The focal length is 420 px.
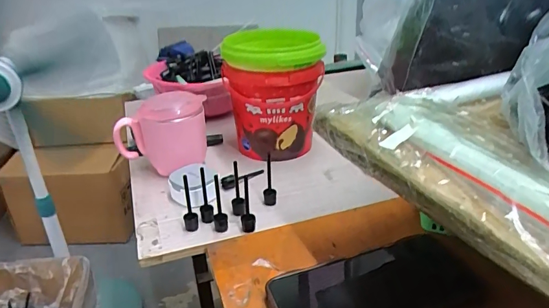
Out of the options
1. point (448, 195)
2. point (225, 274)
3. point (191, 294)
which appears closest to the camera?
point (448, 195)

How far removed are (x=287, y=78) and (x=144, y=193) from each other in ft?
0.739

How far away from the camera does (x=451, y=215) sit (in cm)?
22.6

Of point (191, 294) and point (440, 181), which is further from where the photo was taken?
point (191, 294)

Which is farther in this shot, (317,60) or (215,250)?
(317,60)

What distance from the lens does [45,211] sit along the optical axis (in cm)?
103.4

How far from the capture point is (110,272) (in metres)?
1.569

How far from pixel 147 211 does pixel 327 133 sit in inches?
9.43

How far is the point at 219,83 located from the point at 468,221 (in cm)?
49.7

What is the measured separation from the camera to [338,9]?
1788 mm

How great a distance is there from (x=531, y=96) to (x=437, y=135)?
0.196 feet

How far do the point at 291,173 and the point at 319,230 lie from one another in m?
0.137

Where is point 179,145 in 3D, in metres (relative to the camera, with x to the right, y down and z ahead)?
(-0.126, -0.012, 0.550)

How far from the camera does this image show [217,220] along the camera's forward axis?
43.6 centimetres

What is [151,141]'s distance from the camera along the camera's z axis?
550 millimetres

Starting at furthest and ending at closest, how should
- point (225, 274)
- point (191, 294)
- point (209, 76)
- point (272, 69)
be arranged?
point (191, 294), point (209, 76), point (272, 69), point (225, 274)

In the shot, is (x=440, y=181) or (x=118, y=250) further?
(x=118, y=250)

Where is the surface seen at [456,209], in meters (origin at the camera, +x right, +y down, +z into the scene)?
(0.097, 0.030, 0.223)

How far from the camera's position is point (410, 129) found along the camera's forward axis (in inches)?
11.27

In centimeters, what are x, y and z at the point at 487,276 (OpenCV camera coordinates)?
(17.0, 9.8, 33.3)

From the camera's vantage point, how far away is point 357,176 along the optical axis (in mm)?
517

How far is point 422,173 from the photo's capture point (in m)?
0.256

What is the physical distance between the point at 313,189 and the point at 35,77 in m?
1.571
